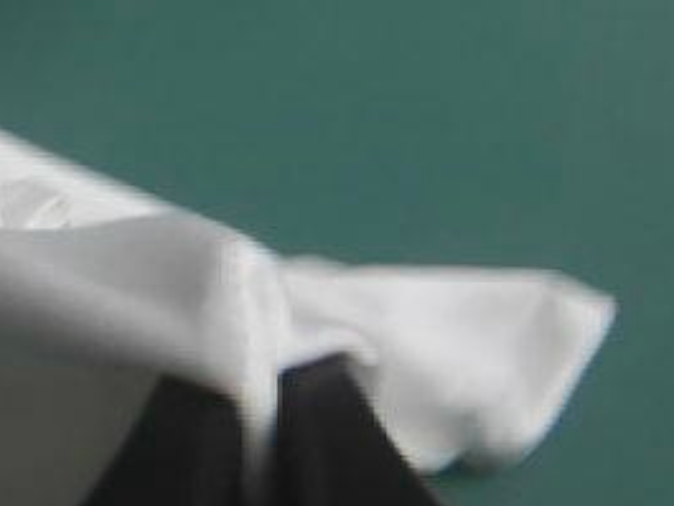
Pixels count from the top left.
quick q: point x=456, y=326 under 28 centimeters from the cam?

no

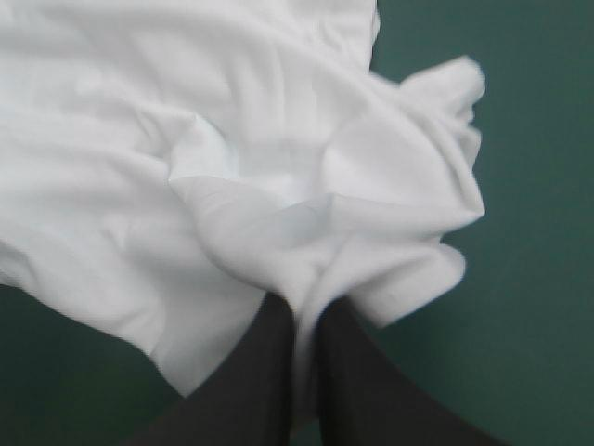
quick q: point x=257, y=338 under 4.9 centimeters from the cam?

no

